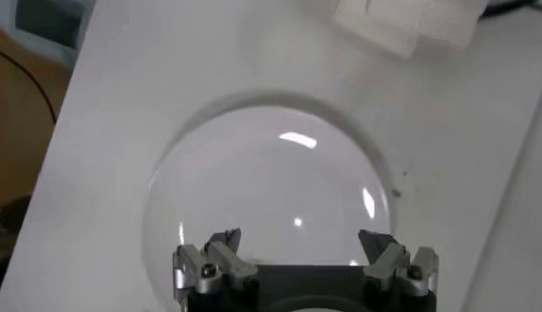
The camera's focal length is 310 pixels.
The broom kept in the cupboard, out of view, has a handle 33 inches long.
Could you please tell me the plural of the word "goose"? It is "geese".
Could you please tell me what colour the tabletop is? The tabletop is white or pale grey.
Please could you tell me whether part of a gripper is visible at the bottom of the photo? Yes, it is.
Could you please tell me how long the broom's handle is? The broom's handle is 33 inches long.
Please tell me the depth of the plate at x=274, y=176 as seen from the camera. Use millimeters. 406
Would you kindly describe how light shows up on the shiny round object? Bright white reflections of light appear on its glossy surface.
If I drew a straight line from the plate at x=274, y=176 to point x=298, y=171, how long would it be in millimeters? 32
